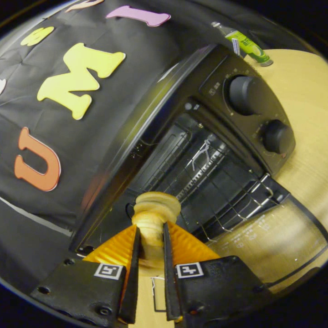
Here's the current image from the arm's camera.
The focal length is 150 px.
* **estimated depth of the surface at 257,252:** 125 millimeters
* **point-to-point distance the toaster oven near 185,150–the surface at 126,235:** 230 millimeters
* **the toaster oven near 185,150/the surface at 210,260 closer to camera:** the surface at 210,260
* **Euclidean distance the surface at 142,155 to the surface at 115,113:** 473 millimeters
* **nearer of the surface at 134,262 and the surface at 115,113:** the surface at 134,262
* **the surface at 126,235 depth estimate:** 109 millimeters
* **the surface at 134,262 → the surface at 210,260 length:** 47 millimeters
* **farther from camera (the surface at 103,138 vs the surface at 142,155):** the surface at 103,138
